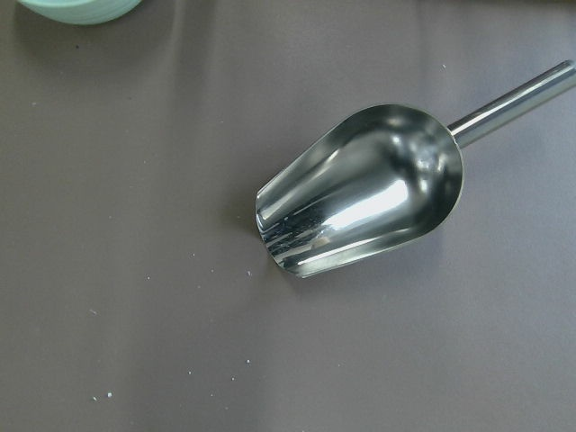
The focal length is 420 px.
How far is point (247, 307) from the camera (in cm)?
30.7
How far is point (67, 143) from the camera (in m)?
0.33
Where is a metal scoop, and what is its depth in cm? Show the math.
Location: (376, 184)
Endpoints: (400, 105), (444, 217)
Span in pixels = sqrt((444 - 400)^2 + (217 - 105)^2) = 120 px
Real span ≈ 8.2 cm
Depth = focal length * real span / span in pixels = 420 * 8.2 / 120 = 28.7 cm
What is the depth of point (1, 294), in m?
0.31
